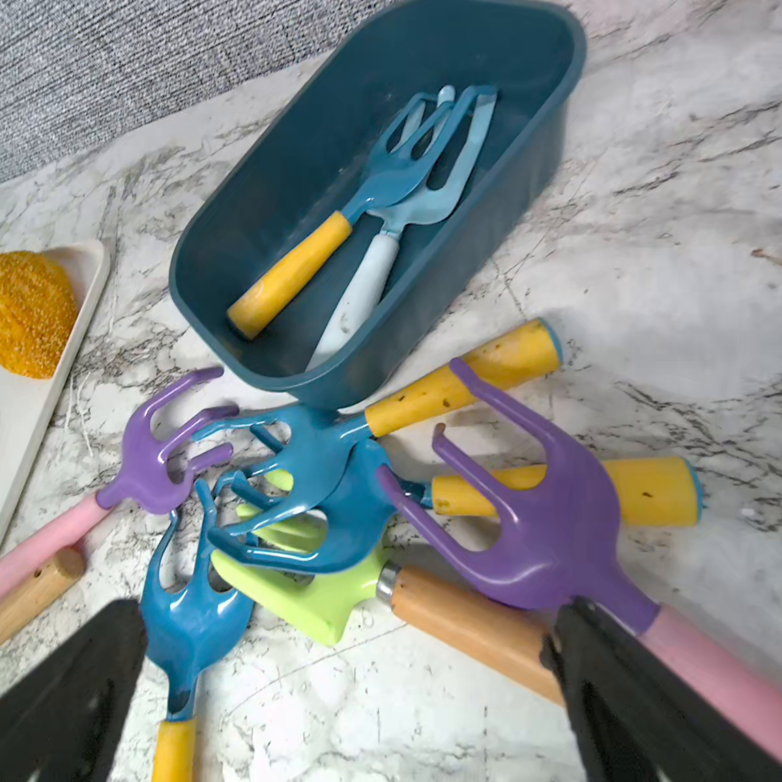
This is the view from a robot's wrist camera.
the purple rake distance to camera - 6.9 inches
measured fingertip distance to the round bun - 16.4 inches
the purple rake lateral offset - right 3.1 inches
